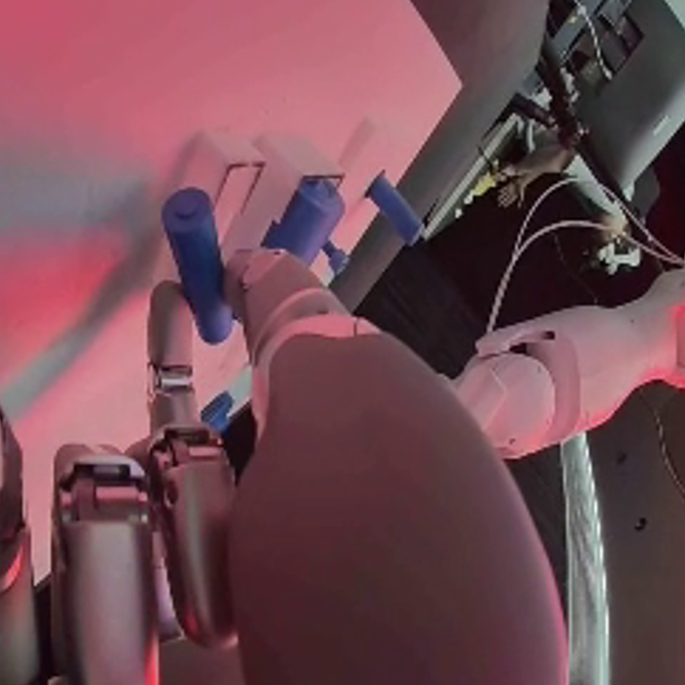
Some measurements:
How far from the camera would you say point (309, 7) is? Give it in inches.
Somewhere near 4 in.
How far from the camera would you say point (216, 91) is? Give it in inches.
Somewhere near 4 in.
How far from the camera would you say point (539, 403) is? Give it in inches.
Somewhere near 14 in.
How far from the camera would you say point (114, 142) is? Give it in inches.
Somewhere near 3 in.
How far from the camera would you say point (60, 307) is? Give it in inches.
Somewhere near 4 in.
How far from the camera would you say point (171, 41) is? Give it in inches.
Somewhere near 3 in.
